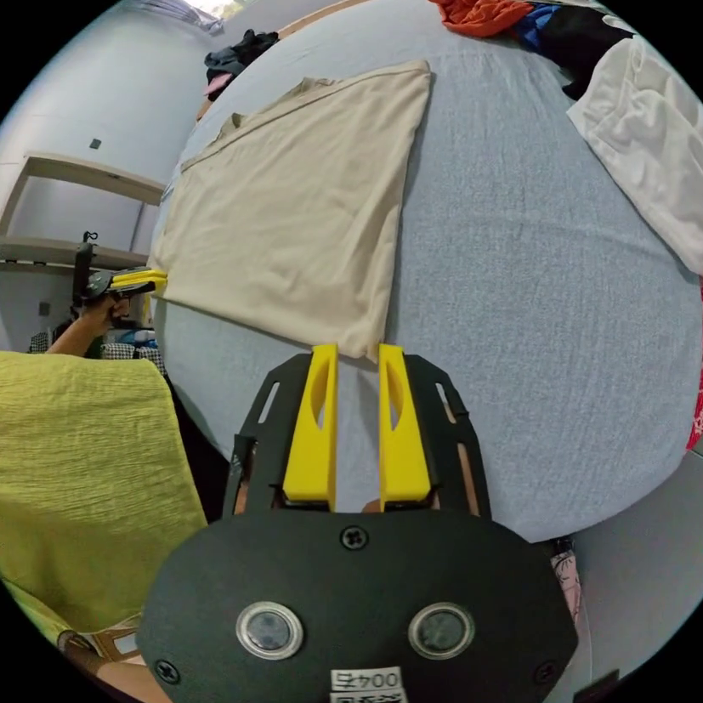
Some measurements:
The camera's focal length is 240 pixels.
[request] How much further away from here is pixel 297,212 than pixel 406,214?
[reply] It's 6.7 cm farther away.
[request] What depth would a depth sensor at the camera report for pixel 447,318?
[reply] 24.3 cm or so.
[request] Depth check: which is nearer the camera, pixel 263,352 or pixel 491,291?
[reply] The nearer one is pixel 491,291.
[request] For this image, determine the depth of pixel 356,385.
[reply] About 29.4 cm.
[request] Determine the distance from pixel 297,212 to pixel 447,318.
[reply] The distance is about 27.2 cm.
